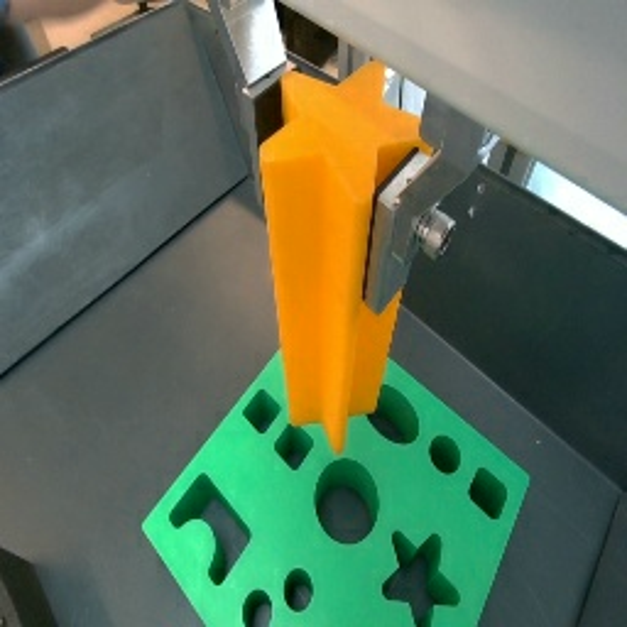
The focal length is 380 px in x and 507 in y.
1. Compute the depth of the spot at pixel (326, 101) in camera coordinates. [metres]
0.130 metres
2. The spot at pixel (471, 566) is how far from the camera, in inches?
11.4 inches
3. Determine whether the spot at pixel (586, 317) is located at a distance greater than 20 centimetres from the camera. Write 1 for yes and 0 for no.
1
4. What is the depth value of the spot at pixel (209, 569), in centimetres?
29.4 centimetres
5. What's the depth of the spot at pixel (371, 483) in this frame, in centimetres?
32.9 centimetres
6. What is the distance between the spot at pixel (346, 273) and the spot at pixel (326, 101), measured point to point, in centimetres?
4.4 centimetres
